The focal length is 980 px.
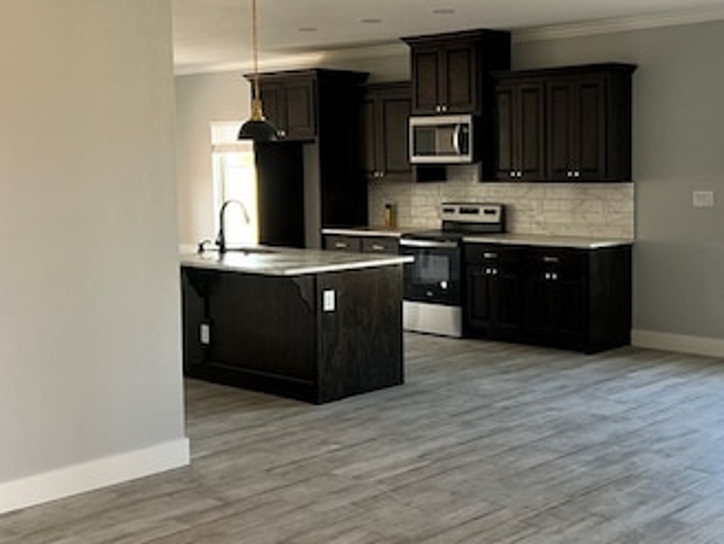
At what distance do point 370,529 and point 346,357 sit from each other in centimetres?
231

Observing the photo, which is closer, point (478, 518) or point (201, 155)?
point (478, 518)

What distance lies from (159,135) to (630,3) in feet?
12.0

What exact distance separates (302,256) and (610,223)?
270 centimetres

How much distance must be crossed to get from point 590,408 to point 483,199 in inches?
135

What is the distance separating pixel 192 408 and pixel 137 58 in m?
2.39

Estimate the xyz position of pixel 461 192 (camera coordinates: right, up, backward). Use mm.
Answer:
(948, 755, -9244)

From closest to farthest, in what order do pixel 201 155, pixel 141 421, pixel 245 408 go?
pixel 141 421, pixel 245 408, pixel 201 155

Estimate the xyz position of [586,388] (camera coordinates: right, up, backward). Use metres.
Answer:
(1.52, -0.79, -6.52)

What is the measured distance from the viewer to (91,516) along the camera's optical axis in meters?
4.57

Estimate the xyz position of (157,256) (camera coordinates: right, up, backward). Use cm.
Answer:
(-102, 8, -513)

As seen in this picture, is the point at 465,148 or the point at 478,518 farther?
the point at 465,148

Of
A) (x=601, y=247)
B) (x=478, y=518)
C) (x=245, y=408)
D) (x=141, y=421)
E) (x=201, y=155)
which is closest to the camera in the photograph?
(x=478, y=518)

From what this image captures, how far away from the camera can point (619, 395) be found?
6292 millimetres

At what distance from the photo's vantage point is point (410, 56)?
30.3 ft

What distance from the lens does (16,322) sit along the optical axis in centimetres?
467

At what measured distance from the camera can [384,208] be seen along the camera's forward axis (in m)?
10.1

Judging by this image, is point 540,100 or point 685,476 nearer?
point 685,476

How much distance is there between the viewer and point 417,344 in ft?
27.6

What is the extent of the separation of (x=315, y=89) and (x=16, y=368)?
573cm

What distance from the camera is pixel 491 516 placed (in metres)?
4.27

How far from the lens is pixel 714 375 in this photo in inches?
265

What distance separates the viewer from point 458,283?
850 centimetres
